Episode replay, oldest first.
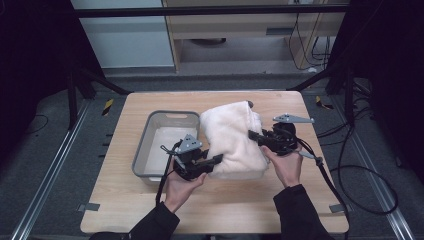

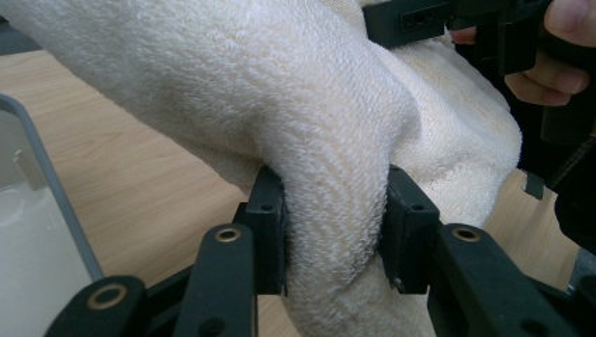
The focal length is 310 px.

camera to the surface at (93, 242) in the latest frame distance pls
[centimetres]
24

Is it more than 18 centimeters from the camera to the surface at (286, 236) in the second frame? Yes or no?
no

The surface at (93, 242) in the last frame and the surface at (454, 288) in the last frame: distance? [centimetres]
26

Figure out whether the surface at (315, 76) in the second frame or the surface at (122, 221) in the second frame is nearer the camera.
surface at (315, 76) in the second frame

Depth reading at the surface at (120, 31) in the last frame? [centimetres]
8

